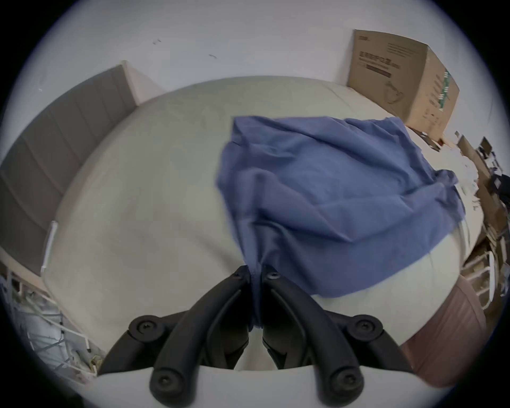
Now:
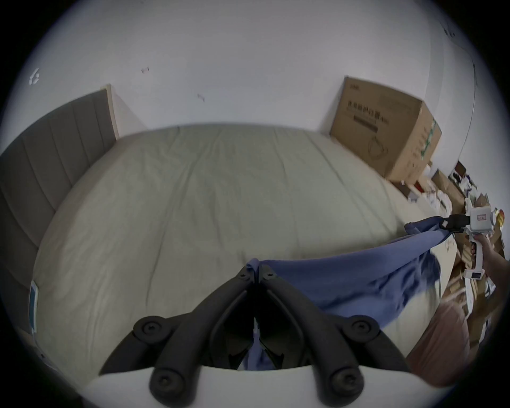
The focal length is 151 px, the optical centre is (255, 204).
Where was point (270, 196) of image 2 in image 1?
[280, 108]
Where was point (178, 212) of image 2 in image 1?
[192, 122]
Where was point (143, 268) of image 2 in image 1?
[152, 160]
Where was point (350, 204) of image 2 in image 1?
hidden
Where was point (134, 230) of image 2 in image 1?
[150, 141]
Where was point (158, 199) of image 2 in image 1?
[174, 121]
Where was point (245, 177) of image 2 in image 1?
[257, 99]
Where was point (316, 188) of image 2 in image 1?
[327, 108]
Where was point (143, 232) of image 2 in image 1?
[158, 140]
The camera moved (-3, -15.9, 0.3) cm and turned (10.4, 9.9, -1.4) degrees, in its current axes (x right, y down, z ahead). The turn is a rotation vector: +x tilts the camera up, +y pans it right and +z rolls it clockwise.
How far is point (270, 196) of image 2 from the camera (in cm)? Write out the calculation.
In image 1: (280, 108)
Lens distortion: too large to triangulate
Estimated depth ~ 37.4 cm
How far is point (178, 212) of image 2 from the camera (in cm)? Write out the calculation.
In image 1: (192, 122)
Lens distortion: too large to triangulate
Estimated depth ~ 30.3 cm
